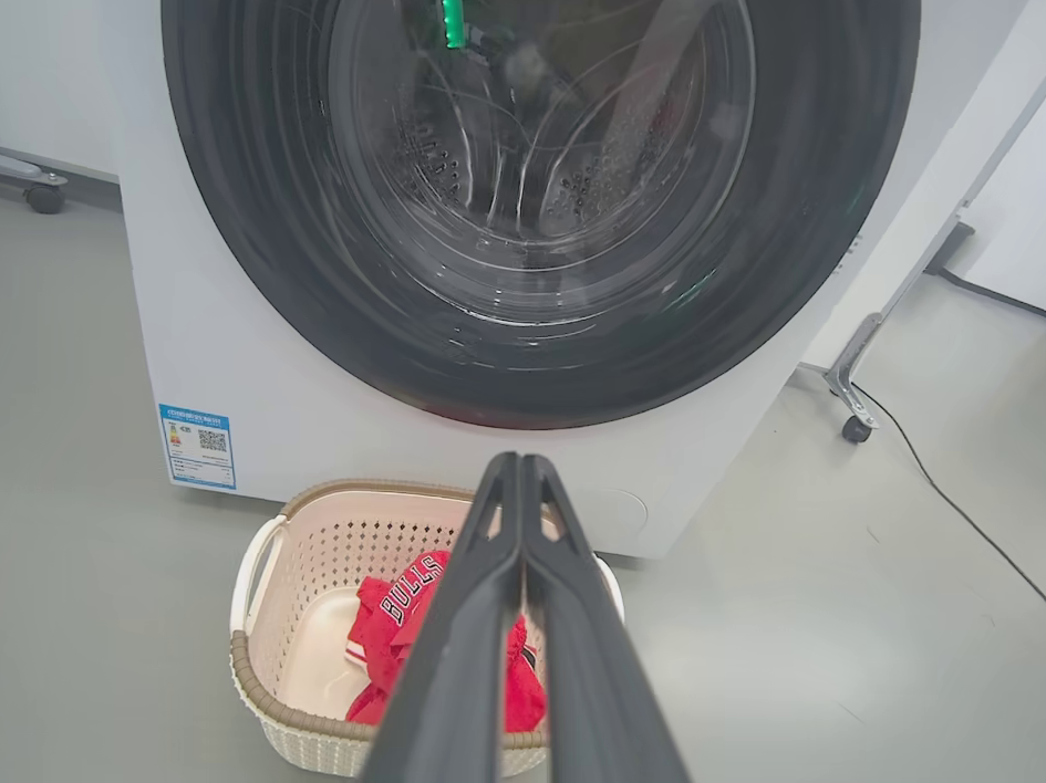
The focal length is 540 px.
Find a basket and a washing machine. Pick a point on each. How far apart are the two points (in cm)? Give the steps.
Basket: pixel (352, 526), depth ≈ 47.4 cm
Washing machine: pixel (499, 198), depth ≈ 41.9 cm
Gap in the image plane ≈ 29.9 cm
Depth gap = 47.4 - 41.9 = 5.5 cm
Distance = √(gap in the image plane² + depth gap²) = √(29.9² + 5.5²) = 30.4 cm
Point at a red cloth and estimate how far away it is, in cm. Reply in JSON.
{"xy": [392, 602], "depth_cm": 40.2}
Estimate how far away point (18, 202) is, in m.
0.878
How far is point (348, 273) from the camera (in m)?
0.389
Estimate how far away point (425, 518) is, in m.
0.486
